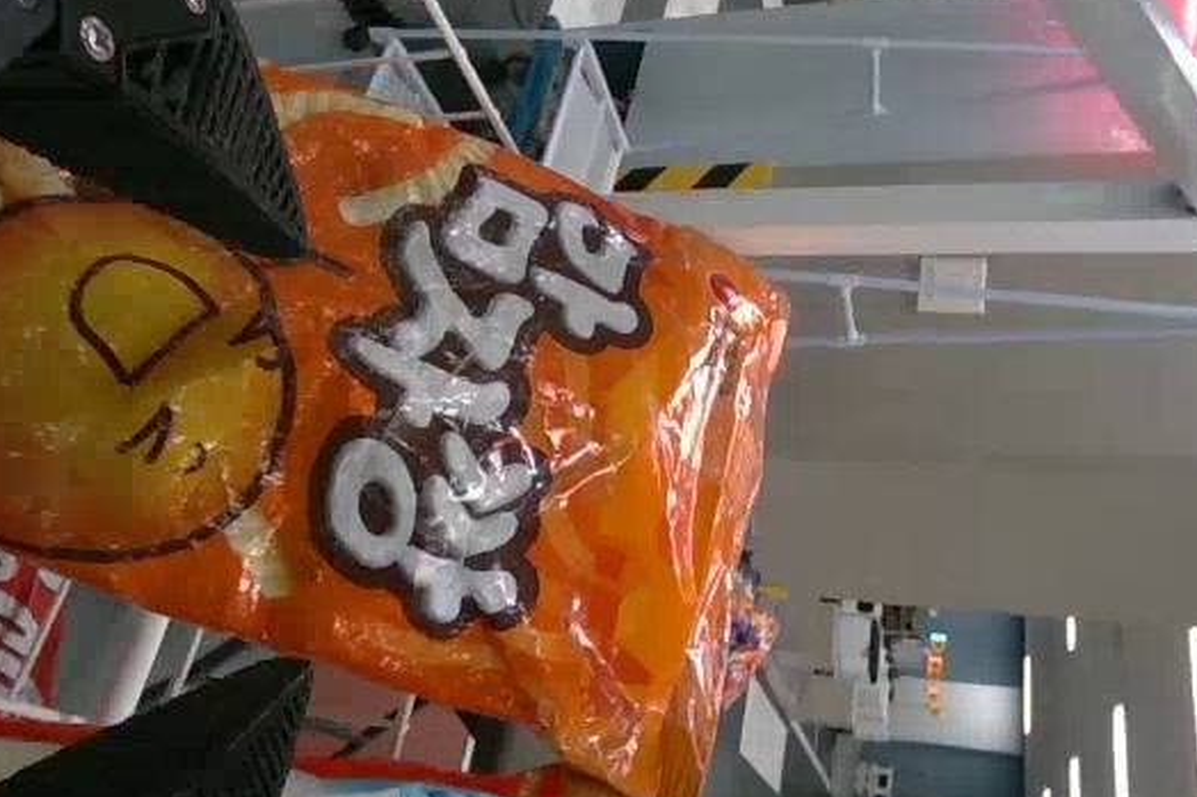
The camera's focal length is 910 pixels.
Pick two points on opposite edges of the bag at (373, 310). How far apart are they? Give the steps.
Actual span ≈ 13.4 cm
Opposite edges: (247, 636), (444, 129)
Span in pixels = √((444 − 247)² + (636 − 129)²) = 544 px
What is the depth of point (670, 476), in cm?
22.7
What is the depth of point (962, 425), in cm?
154.4
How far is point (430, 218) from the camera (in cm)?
21.9
